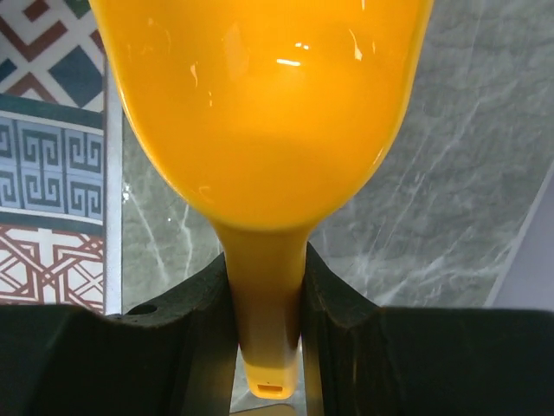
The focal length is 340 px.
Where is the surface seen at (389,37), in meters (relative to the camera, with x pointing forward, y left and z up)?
(0.071, -0.023, 0.036)

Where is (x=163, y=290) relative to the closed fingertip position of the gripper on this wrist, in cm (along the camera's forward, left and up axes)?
(0.4, 4.9, -1.9)

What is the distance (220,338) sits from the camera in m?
0.089

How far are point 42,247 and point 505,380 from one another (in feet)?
0.512

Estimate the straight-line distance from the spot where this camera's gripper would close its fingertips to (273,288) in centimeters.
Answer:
4.8

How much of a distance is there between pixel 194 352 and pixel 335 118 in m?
0.057

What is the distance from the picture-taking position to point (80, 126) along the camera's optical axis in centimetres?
11.6

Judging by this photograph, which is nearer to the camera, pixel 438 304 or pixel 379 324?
pixel 379 324

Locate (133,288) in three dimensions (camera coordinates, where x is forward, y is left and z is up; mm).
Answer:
(150, 67, -36)

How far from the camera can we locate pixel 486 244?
0.561 feet

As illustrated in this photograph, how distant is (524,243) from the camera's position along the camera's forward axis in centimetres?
17.4

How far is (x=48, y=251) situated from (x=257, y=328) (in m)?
0.091

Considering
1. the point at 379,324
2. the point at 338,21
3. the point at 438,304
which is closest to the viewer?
the point at 379,324

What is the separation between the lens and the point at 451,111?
0.136 meters

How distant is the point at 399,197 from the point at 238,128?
0.098m

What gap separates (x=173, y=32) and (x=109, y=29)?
0.013 m

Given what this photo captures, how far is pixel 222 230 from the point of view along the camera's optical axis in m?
0.087

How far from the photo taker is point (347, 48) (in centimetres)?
7.1

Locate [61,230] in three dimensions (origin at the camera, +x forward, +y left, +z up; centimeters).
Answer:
(13.2, 8.7, -0.9)

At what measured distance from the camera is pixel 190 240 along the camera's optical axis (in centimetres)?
14.4

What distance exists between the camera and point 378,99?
7.6cm

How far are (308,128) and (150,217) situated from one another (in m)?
0.087

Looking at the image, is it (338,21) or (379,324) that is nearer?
(379,324)

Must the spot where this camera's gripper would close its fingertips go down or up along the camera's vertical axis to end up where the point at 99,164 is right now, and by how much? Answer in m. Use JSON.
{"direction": "up", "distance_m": 0.034}

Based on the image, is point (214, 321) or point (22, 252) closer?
point (214, 321)

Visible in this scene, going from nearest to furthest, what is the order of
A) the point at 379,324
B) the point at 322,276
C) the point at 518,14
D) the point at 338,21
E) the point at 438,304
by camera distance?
the point at 379,324 < the point at 338,21 < the point at 322,276 < the point at 518,14 < the point at 438,304

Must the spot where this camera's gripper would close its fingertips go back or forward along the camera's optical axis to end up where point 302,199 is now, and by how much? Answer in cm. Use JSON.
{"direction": "back", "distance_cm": 6.8}
